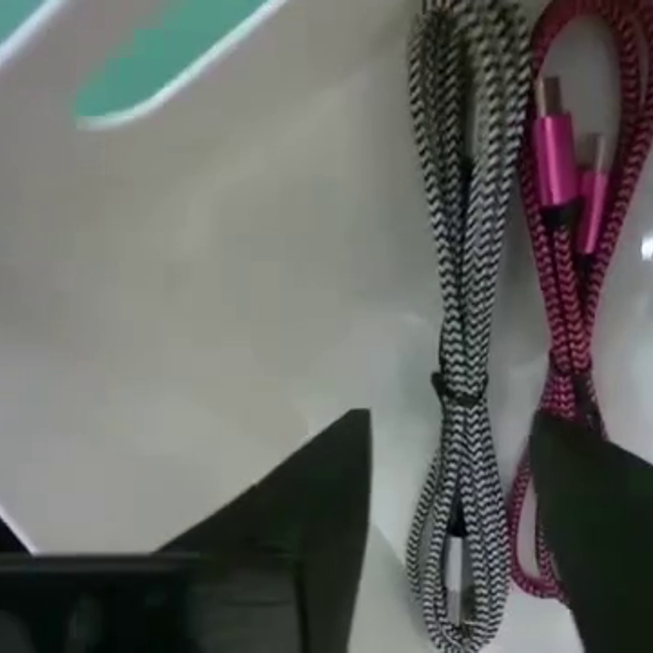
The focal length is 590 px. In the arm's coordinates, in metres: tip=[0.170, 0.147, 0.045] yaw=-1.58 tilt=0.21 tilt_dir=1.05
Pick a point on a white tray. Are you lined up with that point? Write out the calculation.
White tray: pixel (178, 291)
Going straight down, the gripper lands at: (466, 385)
Gap right in the picture: about -0.076 m
Gap up in the picture: about 0.019 m
Picture right, in the arm's axes = (cos(yaw), sin(yaw)) = (cos(-1.58), sin(-1.58)) = (-0.009, -1.000)
Picture up, in the arm's axes = (-sin(yaw), cos(yaw)) = (1.000, -0.009)
Move = gap right * picture right + gap up * picture up = -0.076 * (-0.009, -1.000) + 0.019 * (1.000, -0.009) = (0.020, 0.076) m
New position = tip + move = (0.170, 0.147) + (0.020, 0.076) = (0.190, 0.223) m
Length of the move = sqrt(0.020^2 + 0.076^2) = 0.079 m
Lined up (within 0.02 m)? 0.079 >= 0.02, so no
